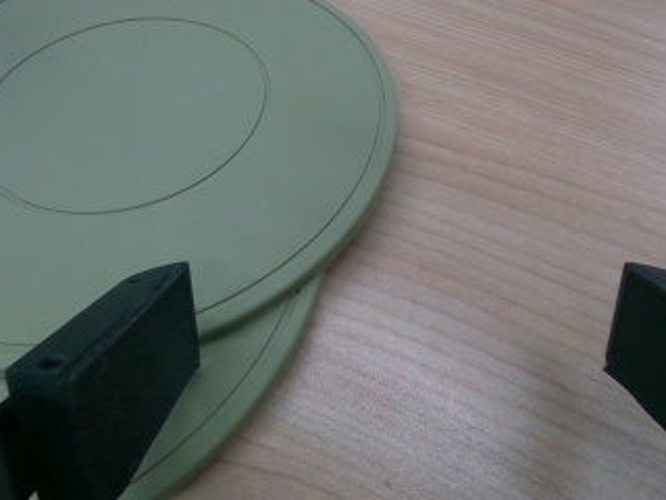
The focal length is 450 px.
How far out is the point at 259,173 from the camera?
4.98 inches

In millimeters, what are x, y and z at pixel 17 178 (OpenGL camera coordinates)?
(-86, 20, -129)

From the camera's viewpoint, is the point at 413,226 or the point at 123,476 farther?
the point at 413,226

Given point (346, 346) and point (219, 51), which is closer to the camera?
point (346, 346)

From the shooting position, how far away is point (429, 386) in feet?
0.35

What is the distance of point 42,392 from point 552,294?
0.366 feet

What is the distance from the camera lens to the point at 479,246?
125mm

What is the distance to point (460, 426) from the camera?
0.10 meters

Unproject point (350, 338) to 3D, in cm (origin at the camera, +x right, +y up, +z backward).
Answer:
(0.5, -2.2, -11.4)

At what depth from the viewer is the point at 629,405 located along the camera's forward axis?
10.2 centimetres

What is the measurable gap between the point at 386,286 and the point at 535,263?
43mm

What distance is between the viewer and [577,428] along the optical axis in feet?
0.33

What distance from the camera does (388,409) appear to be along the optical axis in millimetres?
105

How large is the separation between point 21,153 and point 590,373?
6.43 inches

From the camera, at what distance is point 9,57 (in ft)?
0.50

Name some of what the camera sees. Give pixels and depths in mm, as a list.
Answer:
- wooden table (569, 188): 134 mm

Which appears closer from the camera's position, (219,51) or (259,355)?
(259,355)
